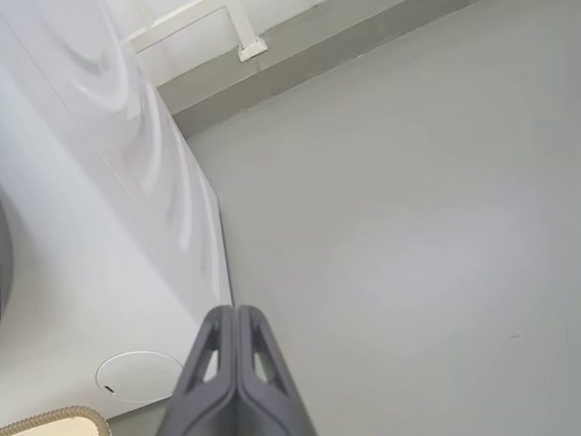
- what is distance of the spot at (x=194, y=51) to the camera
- It's 133.0 cm away.
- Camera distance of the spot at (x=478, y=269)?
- Roughly 63.0 cm from the viewpoint.
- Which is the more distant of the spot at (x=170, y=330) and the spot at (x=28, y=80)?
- I think the spot at (x=170, y=330).
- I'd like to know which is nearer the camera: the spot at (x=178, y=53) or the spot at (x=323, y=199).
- I'd say the spot at (x=323, y=199).
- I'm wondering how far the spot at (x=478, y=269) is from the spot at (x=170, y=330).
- Straight line: 39.1 cm.
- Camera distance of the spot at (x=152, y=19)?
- Around 123.0 cm.
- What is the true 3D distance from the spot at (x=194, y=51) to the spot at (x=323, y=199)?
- Roughly 71.1 cm in a straight line.
